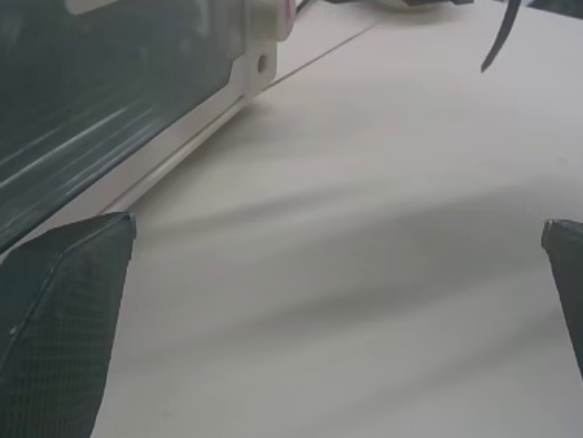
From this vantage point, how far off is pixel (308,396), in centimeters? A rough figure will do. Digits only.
24

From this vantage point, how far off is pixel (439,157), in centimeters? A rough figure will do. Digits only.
38

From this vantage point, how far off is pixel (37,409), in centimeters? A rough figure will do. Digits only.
7

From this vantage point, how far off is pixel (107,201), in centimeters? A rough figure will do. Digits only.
28

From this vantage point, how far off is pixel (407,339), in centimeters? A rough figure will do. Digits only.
26

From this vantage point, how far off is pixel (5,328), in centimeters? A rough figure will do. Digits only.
6

